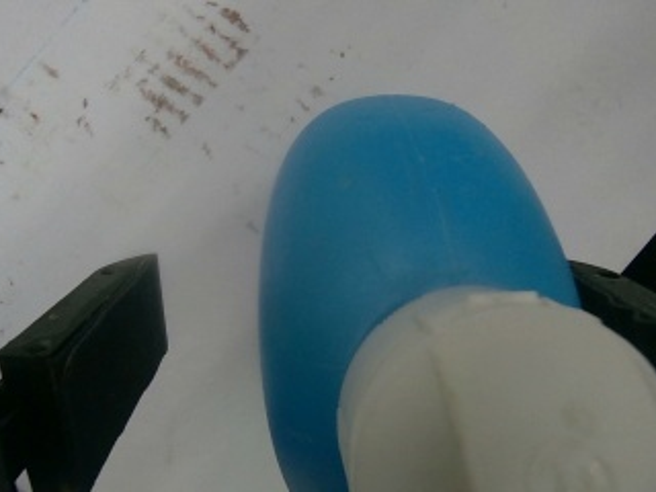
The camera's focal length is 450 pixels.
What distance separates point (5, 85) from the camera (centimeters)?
Maybe 21.1 centimeters.
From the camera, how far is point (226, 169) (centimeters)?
Around 22.3 centimeters.
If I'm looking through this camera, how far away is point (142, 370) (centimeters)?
Estimated at 8.7 centimeters.
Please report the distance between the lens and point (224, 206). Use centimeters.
Point (224, 206) sits about 22.4 centimeters away.
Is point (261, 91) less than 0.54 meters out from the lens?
Yes
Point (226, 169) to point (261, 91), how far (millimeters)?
43 millimeters or so.
